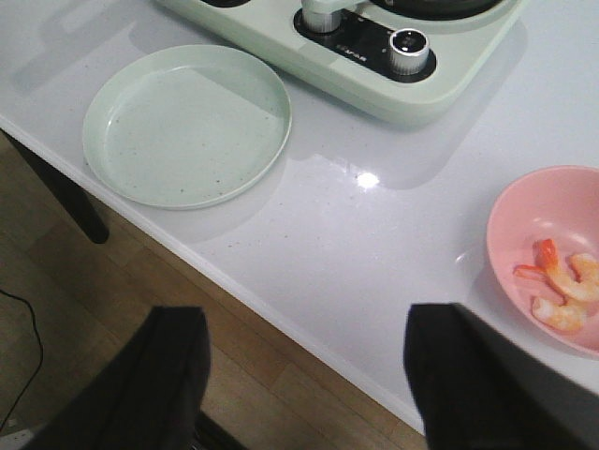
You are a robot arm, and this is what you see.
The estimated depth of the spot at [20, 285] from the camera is 121.9 centimetres.
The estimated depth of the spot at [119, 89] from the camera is 44.5 centimetres.
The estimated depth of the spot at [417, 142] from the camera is 41.7 centimetres.
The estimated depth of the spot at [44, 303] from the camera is 119.1 centimetres.
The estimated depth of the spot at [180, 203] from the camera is 38.8 centimetres.
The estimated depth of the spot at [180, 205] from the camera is 37.3 centimetres.
